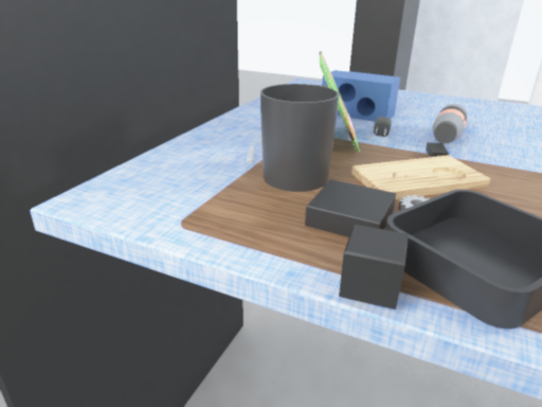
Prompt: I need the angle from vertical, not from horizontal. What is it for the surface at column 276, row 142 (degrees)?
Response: 2 degrees

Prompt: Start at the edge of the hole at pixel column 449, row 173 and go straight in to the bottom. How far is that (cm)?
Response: 0.4 centimeters

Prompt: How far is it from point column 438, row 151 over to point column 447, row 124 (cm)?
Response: 5.7 centimeters

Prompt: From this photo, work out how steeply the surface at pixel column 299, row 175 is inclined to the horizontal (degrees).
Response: 87 degrees

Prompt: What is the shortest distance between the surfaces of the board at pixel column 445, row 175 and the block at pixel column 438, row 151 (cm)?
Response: 0.5 centimeters

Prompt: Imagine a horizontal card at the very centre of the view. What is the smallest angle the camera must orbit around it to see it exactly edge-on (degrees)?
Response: 28 degrees

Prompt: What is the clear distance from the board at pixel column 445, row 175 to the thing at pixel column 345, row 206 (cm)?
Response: 2.0 centimeters

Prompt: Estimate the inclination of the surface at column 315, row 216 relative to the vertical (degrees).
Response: 0 degrees

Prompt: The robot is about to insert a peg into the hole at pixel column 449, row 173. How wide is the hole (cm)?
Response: 3.8 centimeters

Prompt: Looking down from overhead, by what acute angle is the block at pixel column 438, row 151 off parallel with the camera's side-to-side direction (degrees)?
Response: 83 degrees

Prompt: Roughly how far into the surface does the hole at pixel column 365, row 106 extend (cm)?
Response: 5.5 centimeters

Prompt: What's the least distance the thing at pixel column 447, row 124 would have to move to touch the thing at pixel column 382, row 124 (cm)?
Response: 6.0 centimeters

